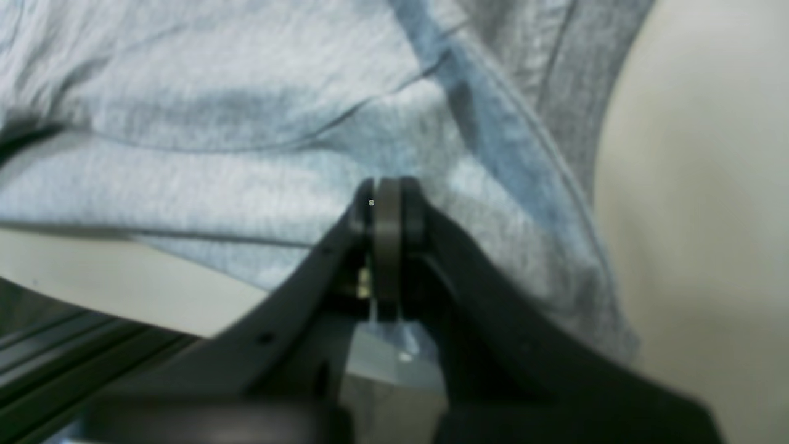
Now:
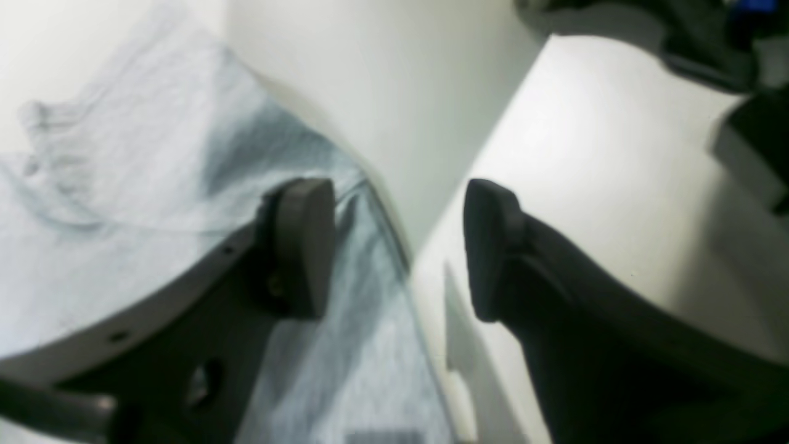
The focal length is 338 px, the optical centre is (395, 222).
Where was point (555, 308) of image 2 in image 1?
on the gripper
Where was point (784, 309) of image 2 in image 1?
out of view
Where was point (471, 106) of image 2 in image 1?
out of view
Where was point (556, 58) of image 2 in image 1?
out of view
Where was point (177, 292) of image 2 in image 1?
on the gripper
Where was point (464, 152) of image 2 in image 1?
out of view
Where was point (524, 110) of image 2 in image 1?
out of view
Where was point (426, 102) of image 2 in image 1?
out of view
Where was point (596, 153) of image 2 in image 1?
out of view
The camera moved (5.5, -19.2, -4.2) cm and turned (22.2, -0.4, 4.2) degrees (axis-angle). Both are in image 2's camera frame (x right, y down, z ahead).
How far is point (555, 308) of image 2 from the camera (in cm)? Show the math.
Same point in image 1: it moves with the camera, so can't triangulate
Depth: about 6.8 cm
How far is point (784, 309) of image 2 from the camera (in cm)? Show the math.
Same point in image 1: out of view, so can't triangulate
Depth: about 13.1 cm
